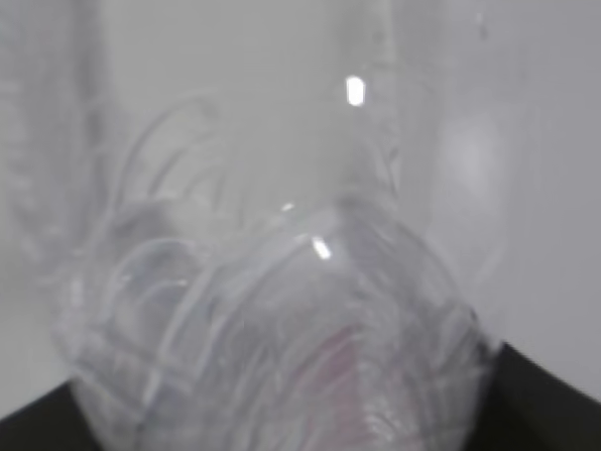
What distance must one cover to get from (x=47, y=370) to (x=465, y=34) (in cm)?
33.1

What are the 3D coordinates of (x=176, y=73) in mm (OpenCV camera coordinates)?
(-71, -88, 284)

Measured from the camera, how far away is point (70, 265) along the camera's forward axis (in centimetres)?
26.3

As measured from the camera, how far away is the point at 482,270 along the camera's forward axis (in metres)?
0.329

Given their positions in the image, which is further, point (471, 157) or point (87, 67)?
point (471, 157)

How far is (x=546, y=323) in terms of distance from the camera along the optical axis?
32.7 centimetres

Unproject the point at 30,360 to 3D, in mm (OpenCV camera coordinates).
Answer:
(-138, 69, 261)

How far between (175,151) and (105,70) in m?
0.056

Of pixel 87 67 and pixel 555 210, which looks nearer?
pixel 87 67

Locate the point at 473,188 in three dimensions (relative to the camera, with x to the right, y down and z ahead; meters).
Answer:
(0.116, -0.025, 0.329)

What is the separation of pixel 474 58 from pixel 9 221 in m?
0.297

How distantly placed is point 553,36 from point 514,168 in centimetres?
9.0

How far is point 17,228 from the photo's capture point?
0.795 ft

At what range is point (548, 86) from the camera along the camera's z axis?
32.4cm

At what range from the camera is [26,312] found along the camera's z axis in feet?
0.827

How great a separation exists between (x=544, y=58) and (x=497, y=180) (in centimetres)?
8.6

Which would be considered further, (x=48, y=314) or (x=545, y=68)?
(x=545, y=68)

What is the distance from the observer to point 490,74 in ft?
1.091

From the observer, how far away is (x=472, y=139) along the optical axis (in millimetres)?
332

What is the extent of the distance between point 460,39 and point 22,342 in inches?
12.68

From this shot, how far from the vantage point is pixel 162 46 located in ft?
0.915
